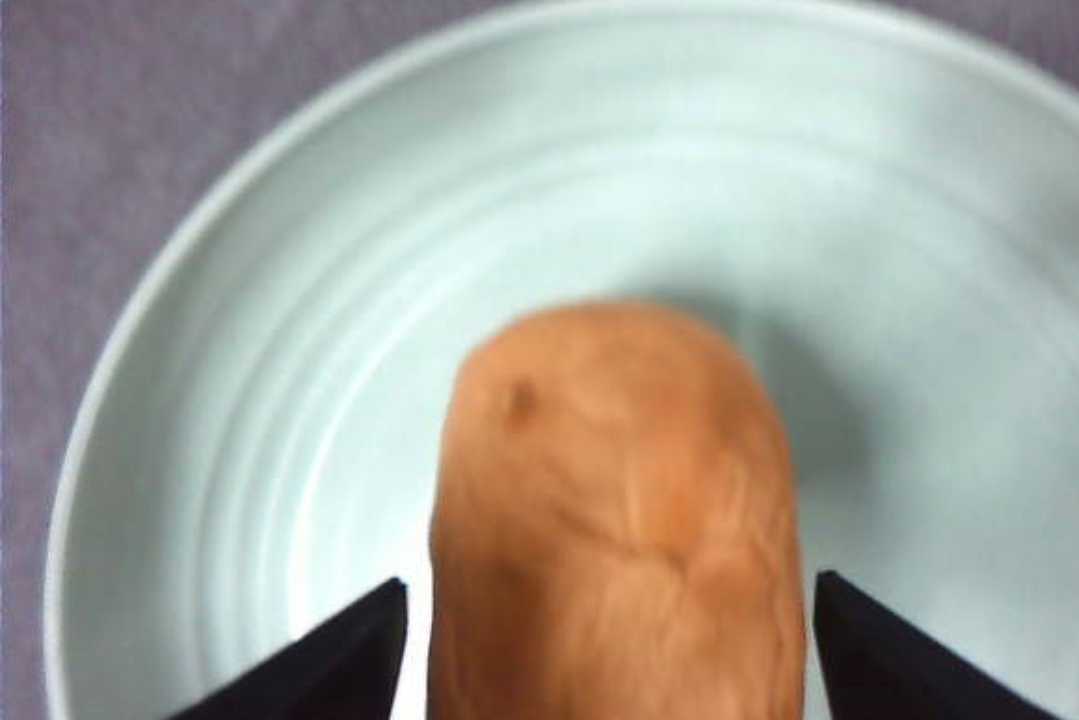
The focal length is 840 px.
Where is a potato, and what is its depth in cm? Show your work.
Location: (612, 573)
Edges: (434, 574), (800, 574)
Size in pixels = 800 − 434 = 366 px
True size ≈ 4.7 cm
Distance from the camera = focal length × true size ÷ size in pixels = 840 × 4.7 ÷ 366 = 10.8 cm
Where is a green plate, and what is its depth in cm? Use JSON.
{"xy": [968, 239], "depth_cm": 13.5}
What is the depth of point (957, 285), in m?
0.138
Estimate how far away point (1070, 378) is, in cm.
13.4
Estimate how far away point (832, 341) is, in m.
0.143
